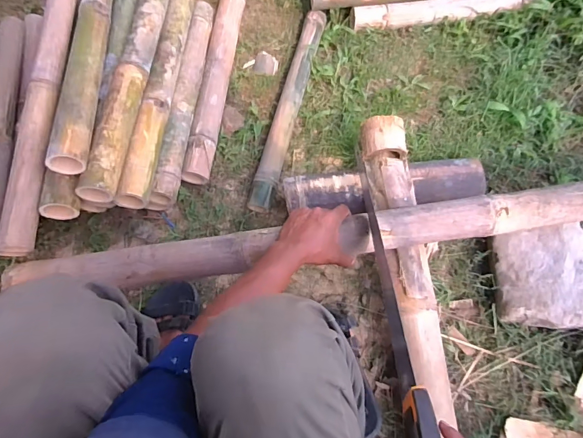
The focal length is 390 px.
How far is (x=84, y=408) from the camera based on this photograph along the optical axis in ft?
1.103

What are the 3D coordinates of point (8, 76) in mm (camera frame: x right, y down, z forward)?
(-632, -321, 921)

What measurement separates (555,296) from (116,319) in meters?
0.745

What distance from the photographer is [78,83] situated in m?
0.748

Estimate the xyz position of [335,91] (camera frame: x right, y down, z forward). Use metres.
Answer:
(0.119, -0.338, 1.021)

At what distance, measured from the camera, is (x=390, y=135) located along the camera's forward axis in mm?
773

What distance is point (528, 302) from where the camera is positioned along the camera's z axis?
2.339 feet

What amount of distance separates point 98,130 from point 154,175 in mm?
126

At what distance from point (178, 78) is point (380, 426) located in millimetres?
869

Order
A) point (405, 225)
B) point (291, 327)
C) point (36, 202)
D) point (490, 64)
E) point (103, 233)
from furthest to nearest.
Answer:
1. point (490, 64)
2. point (103, 233)
3. point (36, 202)
4. point (405, 225)
5. point (291, 327)

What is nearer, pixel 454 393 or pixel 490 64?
pixel 454 393

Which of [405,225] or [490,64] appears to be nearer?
[405,225]

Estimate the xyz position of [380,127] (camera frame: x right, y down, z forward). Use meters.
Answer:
(0.183, -0.185, 0.773)

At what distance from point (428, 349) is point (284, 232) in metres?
0.325

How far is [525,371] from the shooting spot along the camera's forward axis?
2.395 feet

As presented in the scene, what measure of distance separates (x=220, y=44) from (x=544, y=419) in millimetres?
1109

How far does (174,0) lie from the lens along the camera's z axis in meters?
1.000

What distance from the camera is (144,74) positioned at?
2.795 ft

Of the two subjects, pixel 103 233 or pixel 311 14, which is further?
pixel 311 14

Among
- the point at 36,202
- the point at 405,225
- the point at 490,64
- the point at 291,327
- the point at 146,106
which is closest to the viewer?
the point at 291,327

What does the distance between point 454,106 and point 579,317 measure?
0.579m

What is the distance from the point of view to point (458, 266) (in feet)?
2.724

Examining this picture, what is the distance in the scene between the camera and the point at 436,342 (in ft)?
2.169
